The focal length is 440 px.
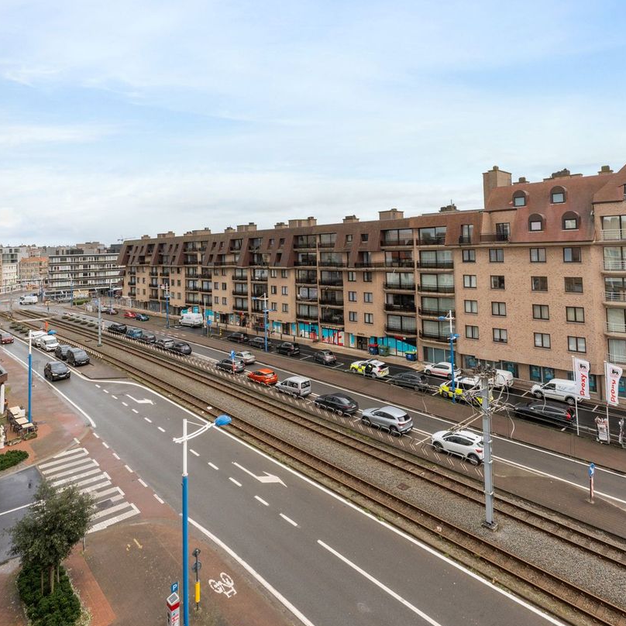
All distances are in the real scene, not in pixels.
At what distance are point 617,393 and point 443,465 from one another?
634 inches

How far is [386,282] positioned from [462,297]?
1023cm

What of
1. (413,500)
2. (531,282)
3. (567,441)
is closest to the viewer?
(413,500)

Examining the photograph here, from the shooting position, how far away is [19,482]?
1020 inches

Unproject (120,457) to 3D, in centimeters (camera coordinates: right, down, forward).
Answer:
(-1246, 934, 2864)

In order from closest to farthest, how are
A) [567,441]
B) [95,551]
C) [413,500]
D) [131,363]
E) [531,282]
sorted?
[95,551] → [413,500] → [567,441] → [531,282] → [131,363]

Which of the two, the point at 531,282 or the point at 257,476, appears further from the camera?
the point at 531,282

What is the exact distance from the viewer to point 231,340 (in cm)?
6822

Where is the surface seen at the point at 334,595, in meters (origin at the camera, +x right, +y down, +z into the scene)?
(0.79, 10.61, 16.81)

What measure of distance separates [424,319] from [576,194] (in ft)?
63.5

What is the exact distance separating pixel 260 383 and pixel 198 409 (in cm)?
947

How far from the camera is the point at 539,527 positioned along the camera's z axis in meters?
21.2

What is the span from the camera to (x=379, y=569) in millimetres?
18232

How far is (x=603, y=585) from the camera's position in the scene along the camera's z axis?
17.7 m

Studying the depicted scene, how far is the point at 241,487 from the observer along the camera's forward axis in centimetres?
2475

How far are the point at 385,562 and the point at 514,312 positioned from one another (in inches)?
1280

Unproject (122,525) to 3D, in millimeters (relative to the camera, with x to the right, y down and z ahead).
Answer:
(-9137, 10166, 21197)

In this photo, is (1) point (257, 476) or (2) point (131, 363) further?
(2) point (131, 363)

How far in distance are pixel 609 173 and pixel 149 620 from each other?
1951 inches

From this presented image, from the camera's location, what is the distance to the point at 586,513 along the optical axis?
891 inches

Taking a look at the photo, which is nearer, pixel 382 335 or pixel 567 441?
pixel 567 441

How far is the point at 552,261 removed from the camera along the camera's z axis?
42.2 m

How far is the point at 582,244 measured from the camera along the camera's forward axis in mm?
40119
